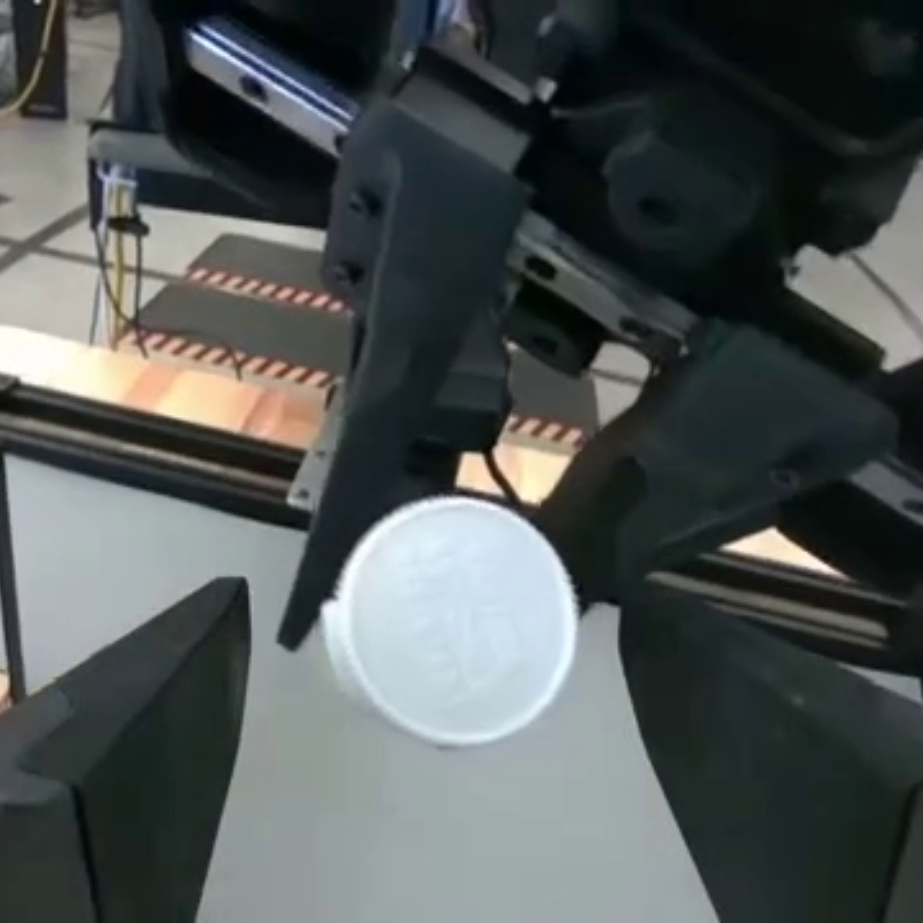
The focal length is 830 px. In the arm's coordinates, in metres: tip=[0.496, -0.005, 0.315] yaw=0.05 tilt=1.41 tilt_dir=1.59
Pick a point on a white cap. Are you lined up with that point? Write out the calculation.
White cap: at (449, 616)
Going straight down, the gripper lands: below the picture
Error right in the picture: about -0.003 m
Error up in the picture: about -0.013 m (measured parallel to the ground, though from here the point appears above the landing spot)
Picture right, in the arm's axes = (cos(yaw), sin(yaw)) = (cos(0.05), sin(0.05)) = (0.999, 0.050)
Picture up, in the arm's axes = (-sin(yaw), cos(yaw)) = (-0.050, 0.999)
Move = error right * picture right + error up * picture up = -0.003 * (0.999, 0.050) + (-0.013) * (-0.050, 0.999) = (-0.002, -0.013) m
Goal = tip + move = (0.496, -0.005) + (-0.002, -0.013) = (0.494, -0.018) m
Distance to move = sqrt((-0.002)^2 + (-0.013)^2) = 0.013 m
Lined up (within 0.02 m)? 0.013 < 0.02, so yes
